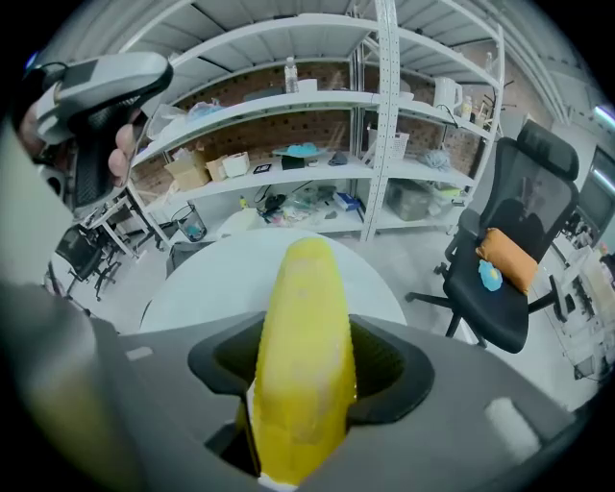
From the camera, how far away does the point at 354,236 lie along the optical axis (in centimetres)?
119.4

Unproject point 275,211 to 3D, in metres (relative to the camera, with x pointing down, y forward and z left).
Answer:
(-0.265, 1.219, 0.296)

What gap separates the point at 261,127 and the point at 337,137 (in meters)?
0.686

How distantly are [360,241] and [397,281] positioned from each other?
423mm

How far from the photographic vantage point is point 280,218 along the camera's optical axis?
115.7cm

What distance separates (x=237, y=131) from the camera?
104.8cm

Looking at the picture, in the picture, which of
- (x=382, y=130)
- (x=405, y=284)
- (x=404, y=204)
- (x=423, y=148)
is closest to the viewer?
(x=382, y=130)

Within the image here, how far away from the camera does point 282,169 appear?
830mm

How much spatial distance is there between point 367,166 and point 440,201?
64.1cm

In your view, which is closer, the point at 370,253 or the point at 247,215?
the point at 247,215

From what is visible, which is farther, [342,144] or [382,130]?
[342,144]

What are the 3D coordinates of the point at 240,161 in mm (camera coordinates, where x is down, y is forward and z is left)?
(-507, 792, 432)

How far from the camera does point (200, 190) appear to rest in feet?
2.728

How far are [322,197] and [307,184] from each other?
0.193 meters

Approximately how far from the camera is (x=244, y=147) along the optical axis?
116.1cm

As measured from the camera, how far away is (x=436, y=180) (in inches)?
30.06

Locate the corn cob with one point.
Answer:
(303,318)

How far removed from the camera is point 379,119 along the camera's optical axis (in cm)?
56.9
